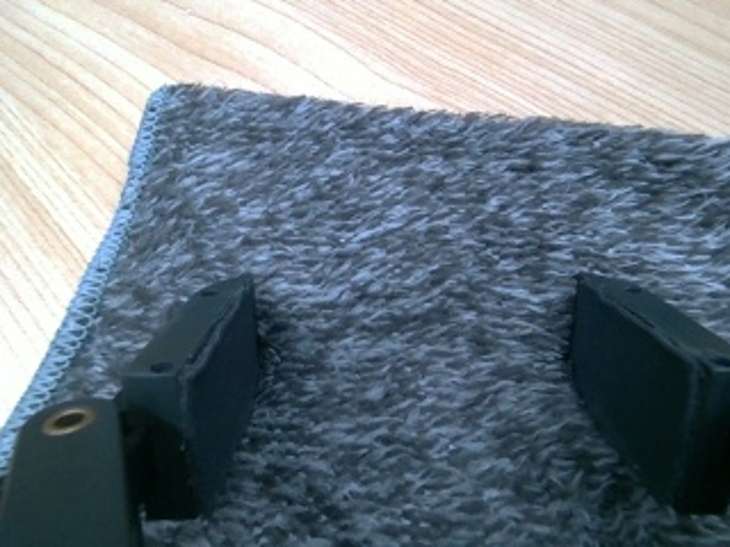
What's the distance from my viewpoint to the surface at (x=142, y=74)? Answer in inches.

6.0 inches

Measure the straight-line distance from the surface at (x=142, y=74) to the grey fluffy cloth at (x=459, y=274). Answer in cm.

11.9 centimeters

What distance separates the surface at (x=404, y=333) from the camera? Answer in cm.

9.8 centimeters

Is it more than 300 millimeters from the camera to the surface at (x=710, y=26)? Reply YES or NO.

NO

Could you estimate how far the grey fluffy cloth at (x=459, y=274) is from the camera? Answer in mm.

103 millimeters

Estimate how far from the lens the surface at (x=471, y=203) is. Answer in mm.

114 millimeters

